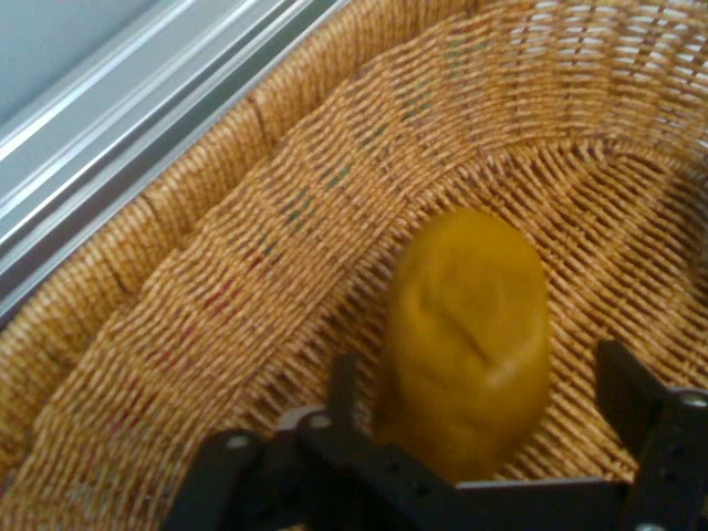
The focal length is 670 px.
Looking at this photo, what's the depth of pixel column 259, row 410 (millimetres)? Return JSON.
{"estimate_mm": 251}

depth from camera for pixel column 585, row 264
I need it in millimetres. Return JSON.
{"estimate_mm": 275}

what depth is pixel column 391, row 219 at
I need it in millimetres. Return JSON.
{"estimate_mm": 284}

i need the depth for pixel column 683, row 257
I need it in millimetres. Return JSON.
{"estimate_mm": 276}

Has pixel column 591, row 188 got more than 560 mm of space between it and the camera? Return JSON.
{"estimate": false}

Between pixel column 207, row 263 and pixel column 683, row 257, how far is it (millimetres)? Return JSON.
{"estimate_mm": 191}

